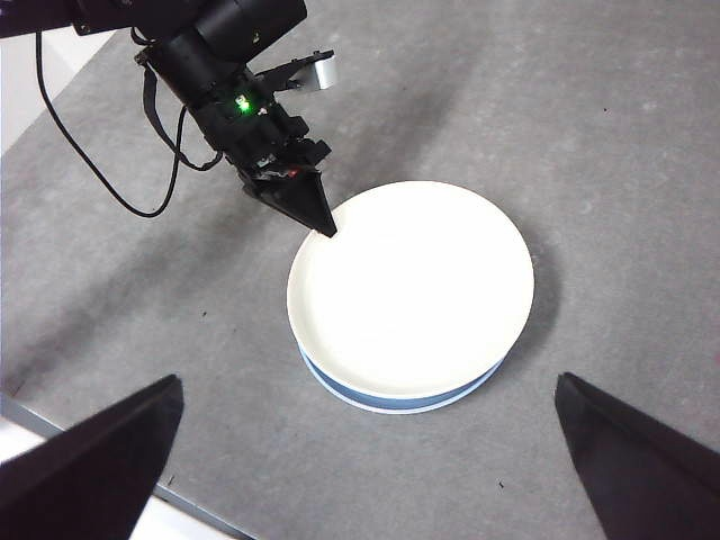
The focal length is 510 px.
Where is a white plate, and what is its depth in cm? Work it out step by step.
Location: (408, 303)
Endpoints: (288, 290), (532, 290)
Apparent span = 532 - 288 = 244 px
True span ≈ 19.8 cm
Distance = focal length × true span / apparent span = 510 × 19.8 / 244 = 41.4 cm
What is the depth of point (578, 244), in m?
0.453
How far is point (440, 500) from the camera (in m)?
0.378
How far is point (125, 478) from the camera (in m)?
0.099
